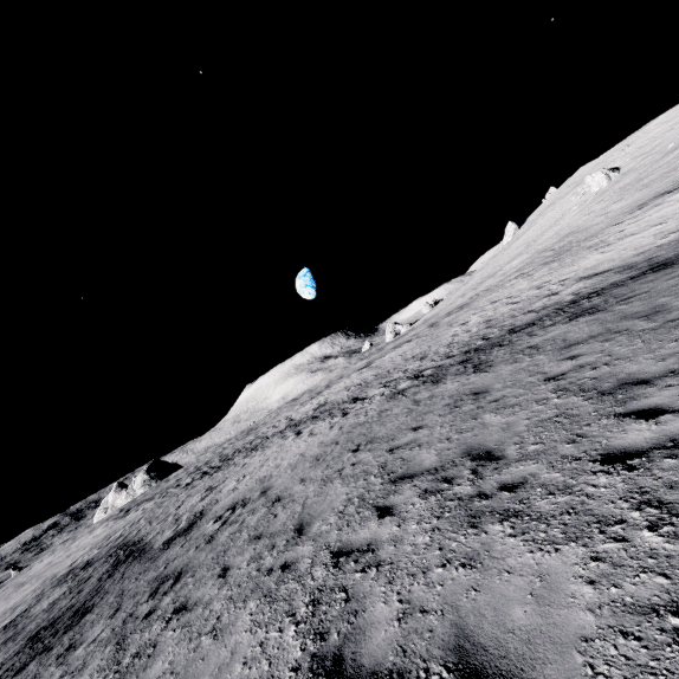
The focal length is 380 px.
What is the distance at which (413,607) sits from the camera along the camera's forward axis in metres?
4.06

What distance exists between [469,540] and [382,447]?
5956mm

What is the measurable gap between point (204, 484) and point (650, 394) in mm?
27459

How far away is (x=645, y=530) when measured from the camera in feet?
11.3

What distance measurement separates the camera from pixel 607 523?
3754 millimetres

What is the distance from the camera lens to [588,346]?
9210mm

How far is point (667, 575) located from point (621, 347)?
20.3 feet

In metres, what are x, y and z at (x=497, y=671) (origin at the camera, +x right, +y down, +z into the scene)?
(1.20, 2.54, 2.94)

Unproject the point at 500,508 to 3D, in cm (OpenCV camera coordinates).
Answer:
(205, 217, 492)

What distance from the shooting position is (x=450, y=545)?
15.5 ft

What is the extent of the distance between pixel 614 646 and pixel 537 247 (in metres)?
51.2

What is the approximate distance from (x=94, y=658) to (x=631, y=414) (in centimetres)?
1068

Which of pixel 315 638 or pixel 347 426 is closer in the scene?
pixel 315 638

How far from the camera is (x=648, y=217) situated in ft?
76.4

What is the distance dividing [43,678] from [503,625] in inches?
405

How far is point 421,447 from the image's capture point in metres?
8.78

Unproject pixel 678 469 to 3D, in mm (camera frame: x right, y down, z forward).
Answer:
(3396, 1312, 3942)

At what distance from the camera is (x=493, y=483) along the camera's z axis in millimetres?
5588

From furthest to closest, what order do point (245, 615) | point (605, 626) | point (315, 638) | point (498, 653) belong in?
point (245, 615) > point (315, 638) > point (498, 653) > point (605, 626)

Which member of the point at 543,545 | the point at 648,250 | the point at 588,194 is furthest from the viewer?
the point at 588,194

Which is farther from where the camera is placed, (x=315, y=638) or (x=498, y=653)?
(x=315, y=638)

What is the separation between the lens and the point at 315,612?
16.1 feet

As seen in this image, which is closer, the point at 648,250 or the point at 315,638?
the point at 315,638
